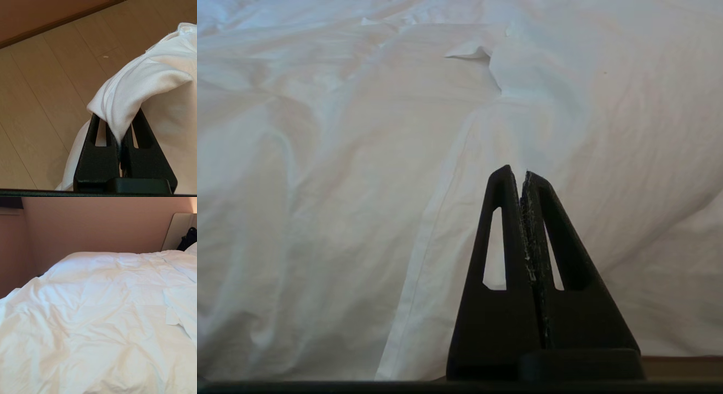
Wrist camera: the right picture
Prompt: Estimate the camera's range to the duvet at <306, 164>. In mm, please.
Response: 323mm

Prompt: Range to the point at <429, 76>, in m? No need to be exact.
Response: 0.41m

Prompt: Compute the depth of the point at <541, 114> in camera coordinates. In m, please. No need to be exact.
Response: 0.31m

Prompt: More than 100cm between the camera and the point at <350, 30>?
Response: no

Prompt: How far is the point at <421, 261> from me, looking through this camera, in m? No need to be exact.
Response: 0.28m

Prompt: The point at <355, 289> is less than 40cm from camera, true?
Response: yes

